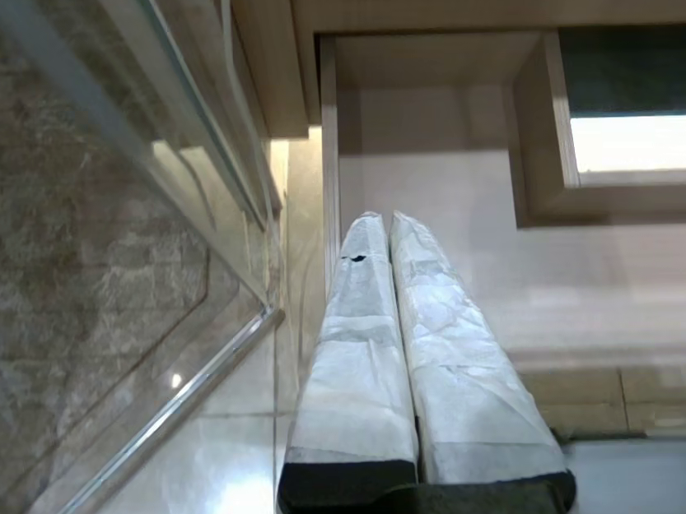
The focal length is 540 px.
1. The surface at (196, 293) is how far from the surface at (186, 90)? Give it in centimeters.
It's about 44.8 centimetres.
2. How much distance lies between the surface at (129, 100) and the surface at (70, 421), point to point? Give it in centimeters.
I'd say 61.9 centimetres.
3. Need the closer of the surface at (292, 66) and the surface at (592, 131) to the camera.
Should be the surface at (292, 66).
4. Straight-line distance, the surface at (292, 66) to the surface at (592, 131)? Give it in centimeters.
It's about 38.7 centimetres.
